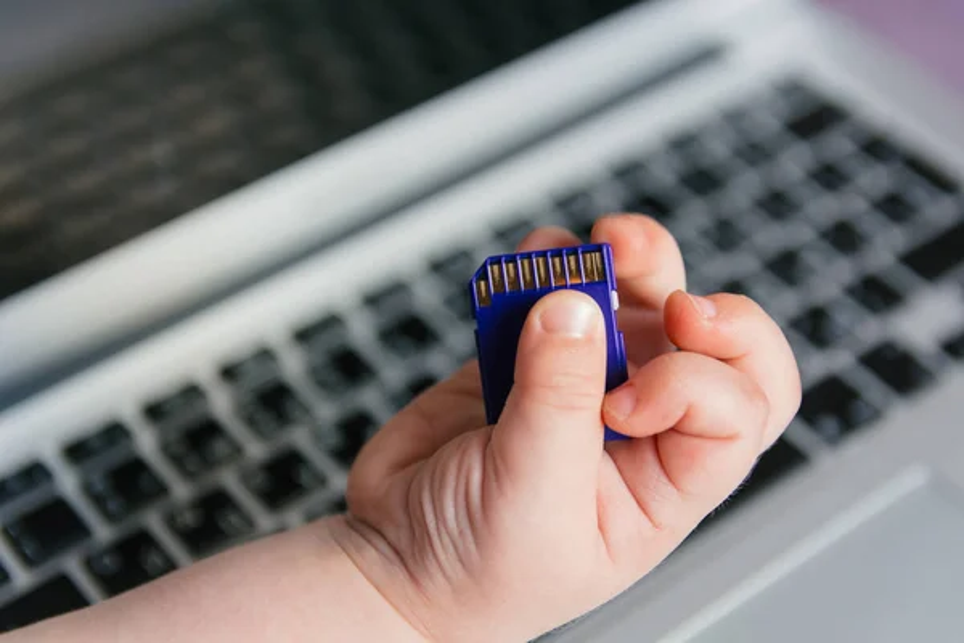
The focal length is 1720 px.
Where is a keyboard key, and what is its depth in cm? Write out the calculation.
Location: (129, 563)
Endpoints: (92, 574), (166, 553)
Apparent span = sqrt((166 - 92)**2 + (574 - 553)**2) = 77 px
True span ~ 1.5 cm
Depth = focal length * true span / apparent span = 1720 * 1.5 / 77 = 33.5 cm
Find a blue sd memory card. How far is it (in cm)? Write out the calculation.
Location: (521, 294)
Endpoints: (479, 354), (611, 256)
Apparent span = sqrt((611 - 479)**2 + (354 - 256)**2) = 164 px
True span ~ 2.8 cm
Depth = focal length * true span / apparent span = 1720 * 2.8 / 164 = 29.4 cm
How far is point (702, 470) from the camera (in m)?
0.305
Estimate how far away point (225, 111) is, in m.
0.387
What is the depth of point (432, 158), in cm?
40.5
